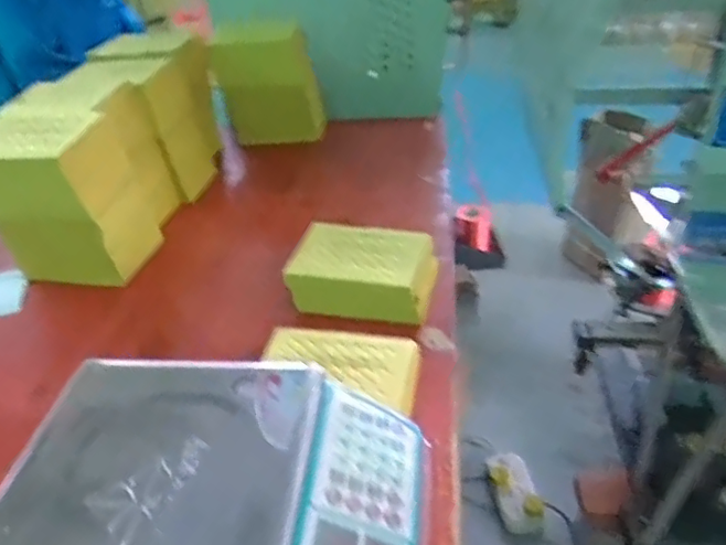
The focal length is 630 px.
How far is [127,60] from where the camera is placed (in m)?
1.007

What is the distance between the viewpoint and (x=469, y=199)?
7.702ft

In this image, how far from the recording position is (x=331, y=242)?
2.608ft

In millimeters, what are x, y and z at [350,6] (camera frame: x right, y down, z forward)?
(-25, -520, 1225)

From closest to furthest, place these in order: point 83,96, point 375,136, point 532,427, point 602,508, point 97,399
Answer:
point 97,399, point 83,96, point 375,136, point 602,508, point 532,427

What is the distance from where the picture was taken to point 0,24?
1276mm

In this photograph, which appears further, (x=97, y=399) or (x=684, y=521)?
(x=684, y=521)

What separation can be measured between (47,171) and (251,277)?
0.282m

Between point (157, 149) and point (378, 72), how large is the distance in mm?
568

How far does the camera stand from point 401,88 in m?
1.380

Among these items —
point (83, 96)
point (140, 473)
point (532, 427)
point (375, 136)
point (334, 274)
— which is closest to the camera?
point (140, 473)

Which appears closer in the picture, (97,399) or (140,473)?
(140,473)

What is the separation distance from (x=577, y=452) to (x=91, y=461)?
149.6cm

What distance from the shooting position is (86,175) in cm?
77.9

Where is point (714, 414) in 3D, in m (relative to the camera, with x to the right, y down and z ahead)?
(0.712, 0.287, 1.271)

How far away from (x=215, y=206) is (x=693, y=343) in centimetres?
131.7

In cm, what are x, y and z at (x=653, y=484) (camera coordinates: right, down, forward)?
(59.6, 43.5, 128.7)

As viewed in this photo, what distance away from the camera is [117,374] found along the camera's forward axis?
0.556m

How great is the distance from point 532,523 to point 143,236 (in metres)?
1.115

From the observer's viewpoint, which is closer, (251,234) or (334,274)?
(334,274)

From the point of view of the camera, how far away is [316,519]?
18.33 inches

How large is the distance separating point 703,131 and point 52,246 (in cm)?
115.4

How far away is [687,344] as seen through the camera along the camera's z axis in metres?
1.657
